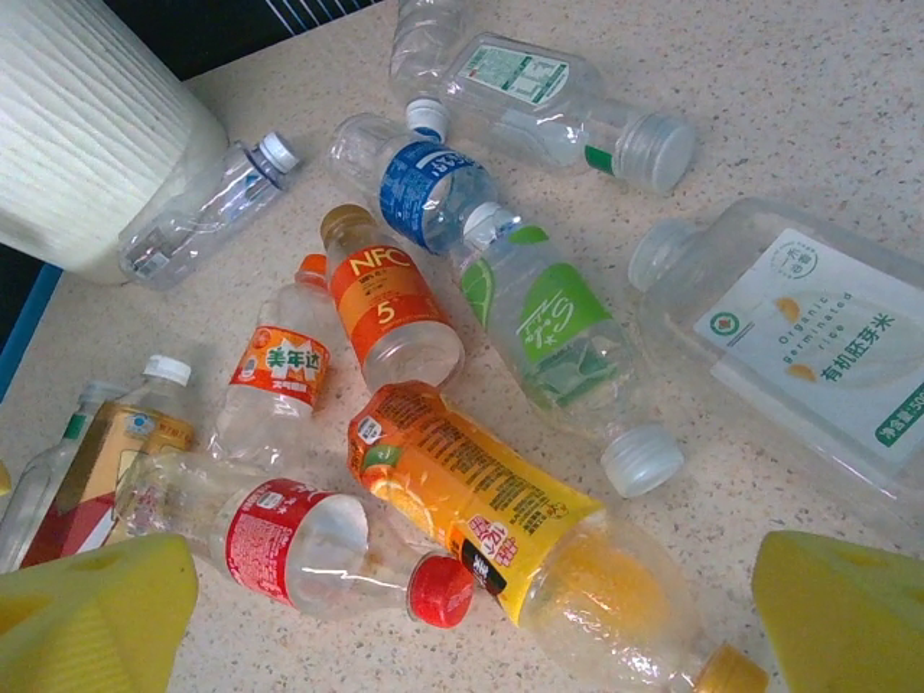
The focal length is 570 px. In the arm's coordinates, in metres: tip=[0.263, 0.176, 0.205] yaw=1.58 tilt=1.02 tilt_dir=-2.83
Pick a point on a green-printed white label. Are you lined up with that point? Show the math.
Green-printed white label: at (530, 78)
Where the gripper would land if lowered vertically: (644, 610)
Offset right in the picture ~ -0.017 m
Offset up in the picture ~ 0.287 m
Picture right, in the arm's axes = (cos(yaw), sin(yaw)) = (cos(1.58), sin(1.58)) = (-0.009, 1.000)
Picture up, in the arm's axes = (-sin(yaw), cos(yaw)) = (-1.000, -0.009)
Move = offset right * picture right + offset up * picture up = -0.017 * (-0.009, 1.000) + 0.287 * (-1.000, -0.009) = (-0.287, -0.020) m
Target = tip + move = (0.263, 0.176) + (-0.287, -0.020) = (-0.024, 0.156) m
Length of the move = sqrt((-0.287)**2 + (-0.020)**2) = 0.288 m
Lined up (within 0.02 m)? 0.288 >= 0.02, so no
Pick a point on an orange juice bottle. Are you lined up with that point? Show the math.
Orange juice bottle: at (575, 573)
Where the gripper would land if lowered vertically: (644, 610)
Offset right in the picture ~ -0.022 m
Offset up in the picture ~ 0.013 m
Picture right, in the arm's axes = (cos(yaw), sin(yaw)) = (cos(1.58), sin(1.58)) = (-0.009, 1.000)
Picture up, in the arm's axes = (-sin(yaw), cos(yaw)) = (-1.000, -0.009)
Move = offset right * picture right + offset up * picture up = -0.022 * (-0.009, 1.000) + 0.013 * (-1.000, -0.009) = (-0.013, -0.022) m
Target = tip + move = (0.263, 0.176) + (-0.013, -0.022) = (0.250, 0.154) m
Length of the move = sqrt((-0.013)**2 + (-0.022)**2) = 0.026 m
Lined up (within 0.02 m)? 0.026 >= 0.02, so no
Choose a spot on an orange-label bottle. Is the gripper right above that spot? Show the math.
Orange-label bottle: at (380, 292)
Where the gripper would land if lowered vertically: (644, 610)
Offset right in the picture ~ -0.116 m
Offset up in the picture ~ 0.167 m
Picture right, in the arm's axes = (cos(yaw), sin(yaw)) = (cos(1.58), sin(1.58)) = (-0.009, 1.000)
Picture up, in the arm's axes = (-sin(yaw), cos(yaw)) = (-1.000, -0.009)
Move = offset right * picture right + offset up * picture up = -0.116 * (-0.009, 1.000) + 0.167 * (-1.000, -0.009) = (-0.166, -0.118) m
Target = tip + move = (0.263, 0.176) + (-0.166, -0.118) = (0.097, 0.058) m
Length of the move = sqrt((-0.166)**2 + (-0.118)**2) = 0.204 m
Lined up (within 0.02 m)? 0.204 >= 0.02, so no
